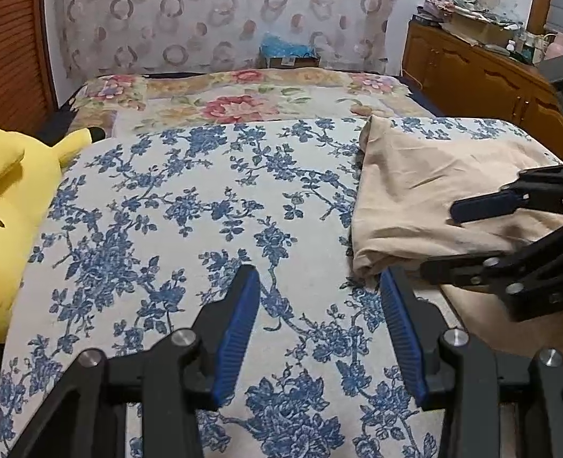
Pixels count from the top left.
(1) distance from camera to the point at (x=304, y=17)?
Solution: It's roughly 175.6cm from the lens.
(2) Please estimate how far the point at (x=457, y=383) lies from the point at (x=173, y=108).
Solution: Roughly 118.4cm in a straight line.
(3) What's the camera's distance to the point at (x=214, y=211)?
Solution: 27.9cm or so.
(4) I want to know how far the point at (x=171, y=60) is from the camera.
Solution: I'd estimate 179.5cm.
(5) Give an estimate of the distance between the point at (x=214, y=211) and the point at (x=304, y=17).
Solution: roughly 197.1cm
